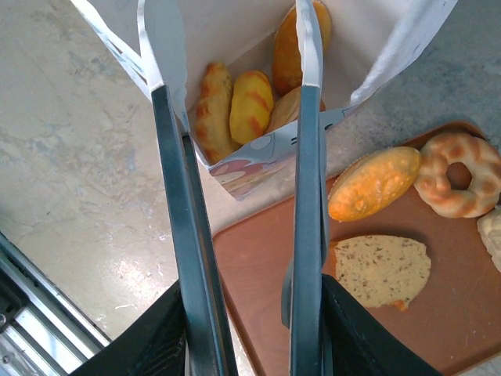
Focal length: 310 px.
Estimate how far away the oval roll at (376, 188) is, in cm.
34.4
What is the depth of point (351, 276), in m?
0.353
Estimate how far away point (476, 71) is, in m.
0.401
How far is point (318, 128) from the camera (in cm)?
10.6
